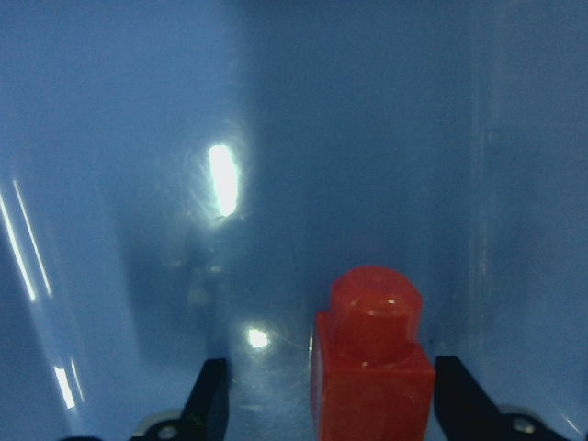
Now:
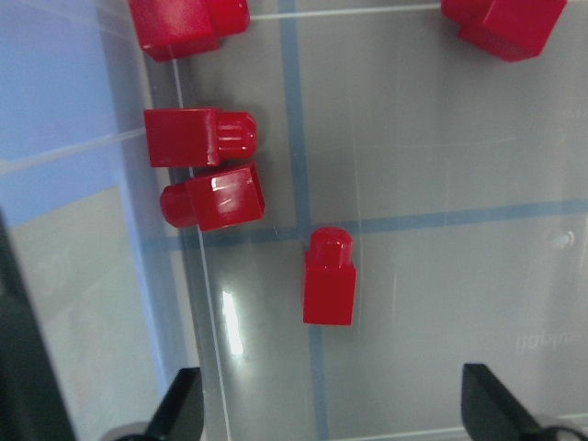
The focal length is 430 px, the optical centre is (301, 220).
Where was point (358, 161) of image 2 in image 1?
out of view
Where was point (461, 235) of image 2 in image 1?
out of view
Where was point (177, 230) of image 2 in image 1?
out of view
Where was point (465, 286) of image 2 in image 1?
out of view
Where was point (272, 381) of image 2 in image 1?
out of view
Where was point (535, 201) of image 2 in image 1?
out of view
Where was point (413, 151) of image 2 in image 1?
out of view
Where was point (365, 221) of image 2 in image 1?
out of view
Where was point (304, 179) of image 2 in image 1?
out of view
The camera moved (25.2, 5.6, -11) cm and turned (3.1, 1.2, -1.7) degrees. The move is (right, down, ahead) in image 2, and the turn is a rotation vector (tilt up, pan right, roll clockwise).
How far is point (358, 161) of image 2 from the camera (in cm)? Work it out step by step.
Same point in image 1: out of view, so can't triangulate
Depth ≈ 28.2 cm
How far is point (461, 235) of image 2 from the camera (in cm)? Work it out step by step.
Same point in image 1: out of view, so can't triangulate
Depth ≈ 30.3 cm
